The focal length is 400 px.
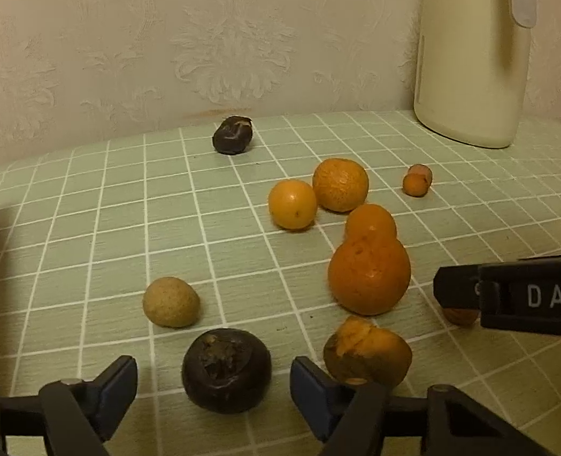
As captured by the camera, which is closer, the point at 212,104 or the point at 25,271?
the point at 25,271

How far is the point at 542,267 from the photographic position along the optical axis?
4.06 inches

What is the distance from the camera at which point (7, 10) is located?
0.30 m

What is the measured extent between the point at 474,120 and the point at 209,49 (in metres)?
0.29

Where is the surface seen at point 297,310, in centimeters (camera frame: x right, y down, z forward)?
(0.9, 4.3, 20.5)

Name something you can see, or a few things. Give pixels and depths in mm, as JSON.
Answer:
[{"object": "green checked worktop", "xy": [97, 207], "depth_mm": 286}, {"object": "cream jug", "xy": [473, 36], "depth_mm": 338}, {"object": "dark round fruit", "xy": [227, 370], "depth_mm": 147}, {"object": "bruised orange fruit", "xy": [367, 351], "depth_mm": 145}, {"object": "small tan fruit", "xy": [170, 302], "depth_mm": 181}]

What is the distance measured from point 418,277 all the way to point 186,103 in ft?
1.04

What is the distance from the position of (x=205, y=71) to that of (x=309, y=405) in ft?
1.27

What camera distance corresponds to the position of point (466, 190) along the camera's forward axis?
1.047 ft

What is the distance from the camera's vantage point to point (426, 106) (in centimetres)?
42.3

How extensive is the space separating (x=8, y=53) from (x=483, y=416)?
0.47 m

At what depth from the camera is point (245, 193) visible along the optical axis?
0.30 m

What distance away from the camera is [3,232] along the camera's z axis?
10.24 inches

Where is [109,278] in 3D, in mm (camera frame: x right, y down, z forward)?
(-101, 29, 220)

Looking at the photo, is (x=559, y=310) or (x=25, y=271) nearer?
(x=559, y=310)

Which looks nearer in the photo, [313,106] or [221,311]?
[221,311]

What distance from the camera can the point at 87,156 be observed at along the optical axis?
14.08 inches

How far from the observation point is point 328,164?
27.0 centimetres
